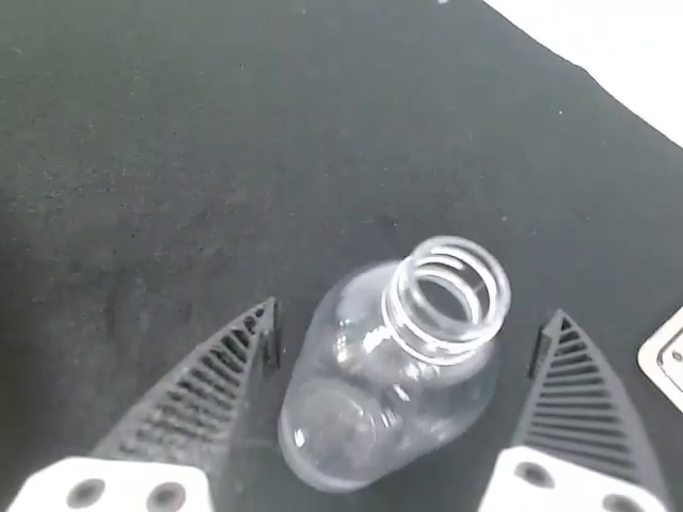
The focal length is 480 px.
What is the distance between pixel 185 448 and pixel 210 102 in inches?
7.28

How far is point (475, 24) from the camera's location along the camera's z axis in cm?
29.2

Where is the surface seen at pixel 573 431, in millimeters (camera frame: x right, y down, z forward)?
(43, 33, 88)

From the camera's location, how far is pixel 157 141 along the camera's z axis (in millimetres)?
219

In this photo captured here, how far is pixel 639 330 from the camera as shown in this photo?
0.675 feet

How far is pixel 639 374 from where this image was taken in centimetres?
19.6

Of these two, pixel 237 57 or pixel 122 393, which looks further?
pixel 237 57

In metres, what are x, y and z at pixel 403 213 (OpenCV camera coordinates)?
(0.031, -0.016, 0.218)

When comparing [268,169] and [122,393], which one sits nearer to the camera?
[122,393]

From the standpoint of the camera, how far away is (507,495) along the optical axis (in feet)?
0.244

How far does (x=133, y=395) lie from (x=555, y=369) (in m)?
0.134

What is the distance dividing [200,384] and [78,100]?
179 millimetres

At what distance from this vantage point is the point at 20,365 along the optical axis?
0.166 m

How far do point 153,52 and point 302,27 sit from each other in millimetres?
81

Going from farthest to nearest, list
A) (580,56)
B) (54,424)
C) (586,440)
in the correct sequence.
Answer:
(580,56) → (54,424) → (586,440)

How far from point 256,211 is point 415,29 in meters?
0.156

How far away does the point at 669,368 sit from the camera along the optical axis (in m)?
0.196

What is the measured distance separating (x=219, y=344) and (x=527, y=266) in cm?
15.1

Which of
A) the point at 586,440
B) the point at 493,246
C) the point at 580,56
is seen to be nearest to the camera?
the point at 586,440

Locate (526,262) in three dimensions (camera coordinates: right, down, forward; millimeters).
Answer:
(84, 6, 215)

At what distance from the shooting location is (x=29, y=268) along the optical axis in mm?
183

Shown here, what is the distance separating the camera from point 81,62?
235 mm

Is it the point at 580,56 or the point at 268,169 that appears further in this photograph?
the point at 580,56
